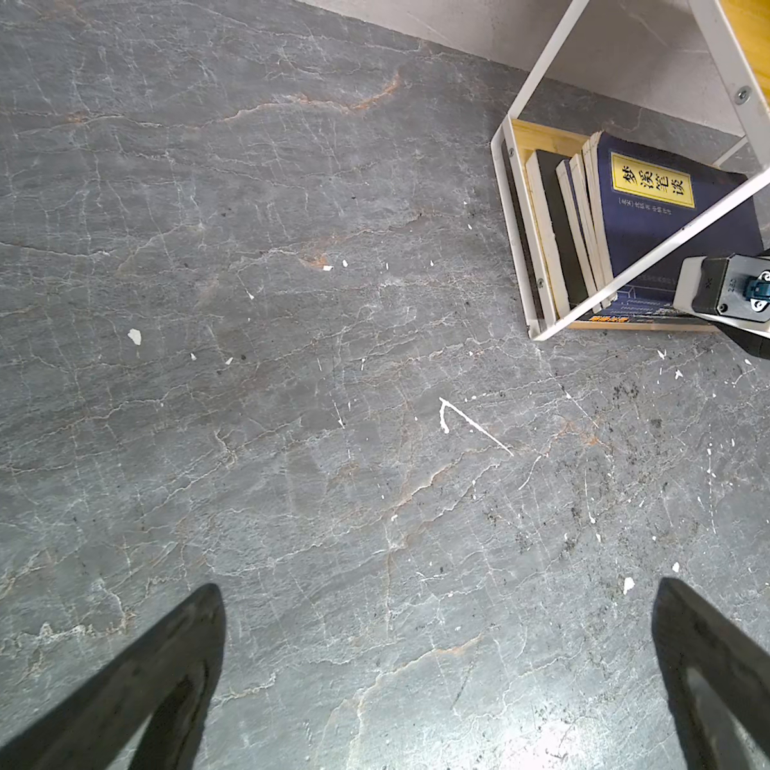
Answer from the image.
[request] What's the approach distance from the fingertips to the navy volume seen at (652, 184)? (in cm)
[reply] about 32.3 cm
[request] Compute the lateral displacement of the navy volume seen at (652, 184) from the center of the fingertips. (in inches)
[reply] 7.1 in to the right
